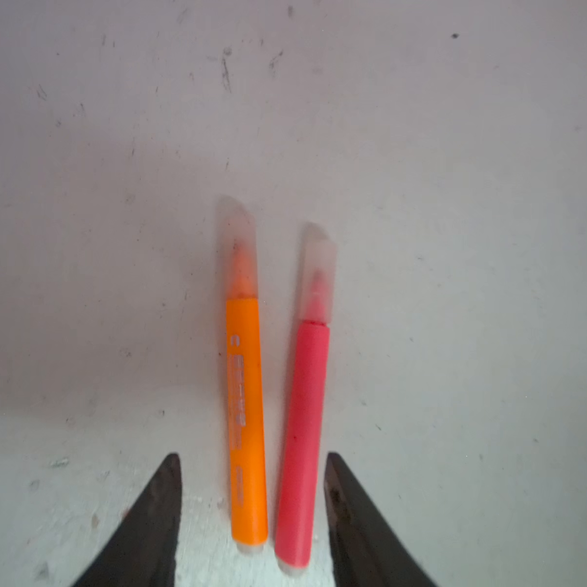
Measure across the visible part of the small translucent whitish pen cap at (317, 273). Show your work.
Actual size ≈ 4.5 cm
Endpoints: (314, 322), (321, 229)
Size in the image = √((321 - 314)² + (322 - 229)²) = 93 px
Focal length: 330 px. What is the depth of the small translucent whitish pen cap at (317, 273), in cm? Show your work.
Depth = focal length × actual size / size in the image = 330 × 4.5 / 93 = 16.0 cm
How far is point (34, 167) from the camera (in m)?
0.14
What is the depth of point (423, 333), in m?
0.17
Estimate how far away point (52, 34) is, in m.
0.15
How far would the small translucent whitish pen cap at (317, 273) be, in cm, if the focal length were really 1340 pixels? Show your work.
Depth = focal length × actual size / size in the image = 1340 × 4.5 / 93 = 64.8 cm
